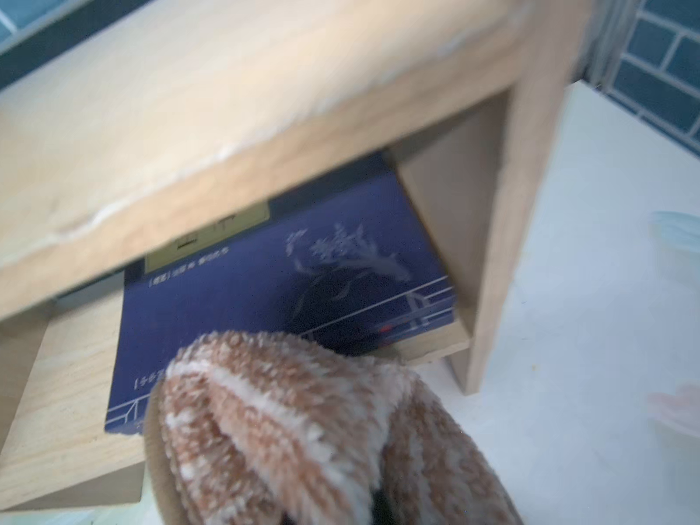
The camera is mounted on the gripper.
Which of pixel [520, 380] and pixel [192, 84] is at the greater distance from the camera? Answer: Pixel [520, 380]
Depth check: which is nearer the camera, pixel [574, 317] or pixel [651, 484]? Answer: Pixel [651, 484]
Verify: pixel [43, 498] has smaller depth from the camera than pixel [194, 107]. Answer: No
If I drew a straight line from pixel [194, 107] to pixel [520, 380], how long would it be? Round it. Answer: Roughly 0.28 m
I'm wondering how far pixel [595, 362] is from pixel [574, 317]. Round it. Answer: Roughly 0.04 m
Need depth of pixel [595, 362] from the camera. Round it. Answer: Roughly 0.25 m
